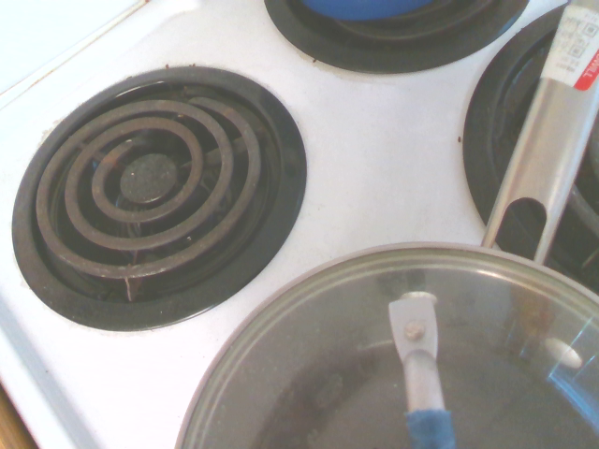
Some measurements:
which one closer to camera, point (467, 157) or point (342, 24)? point (467, 157)
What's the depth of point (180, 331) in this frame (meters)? 0.305
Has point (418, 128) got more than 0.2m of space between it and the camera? yes
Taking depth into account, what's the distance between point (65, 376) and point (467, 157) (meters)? 0.249
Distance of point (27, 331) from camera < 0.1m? no
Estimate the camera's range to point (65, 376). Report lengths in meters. 0.303
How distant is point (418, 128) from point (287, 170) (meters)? 0.083
